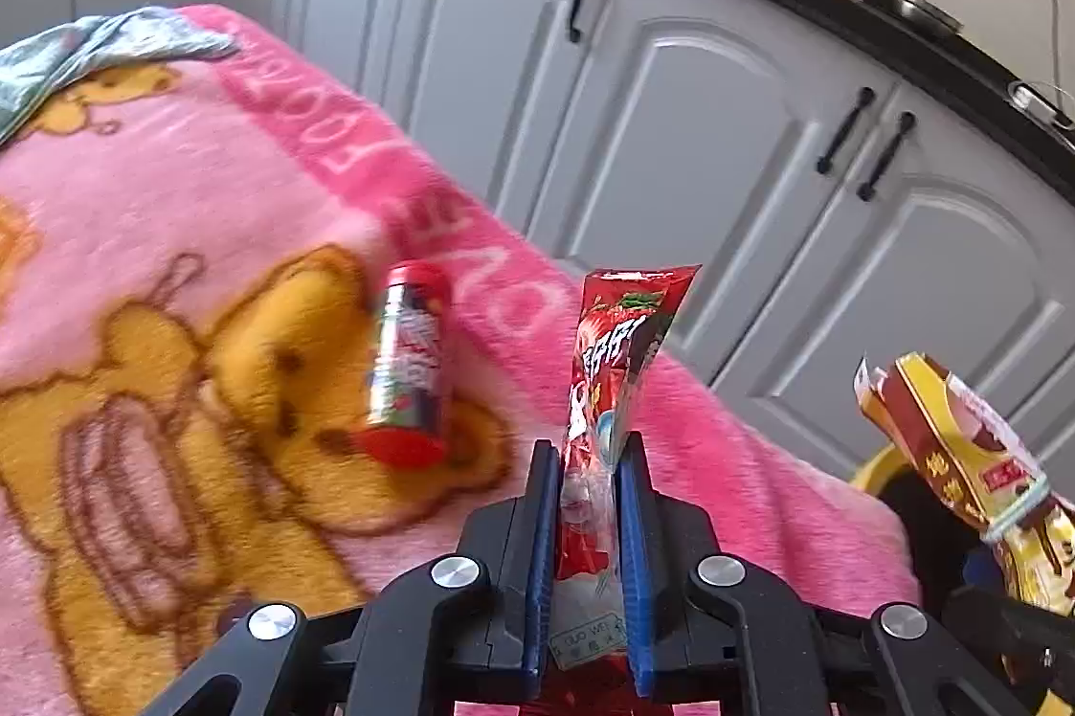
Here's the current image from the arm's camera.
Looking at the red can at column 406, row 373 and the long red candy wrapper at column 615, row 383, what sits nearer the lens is the long red candy wrapper.
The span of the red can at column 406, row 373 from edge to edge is 0.029 m.
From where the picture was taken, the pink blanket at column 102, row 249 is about 0.227 m away.
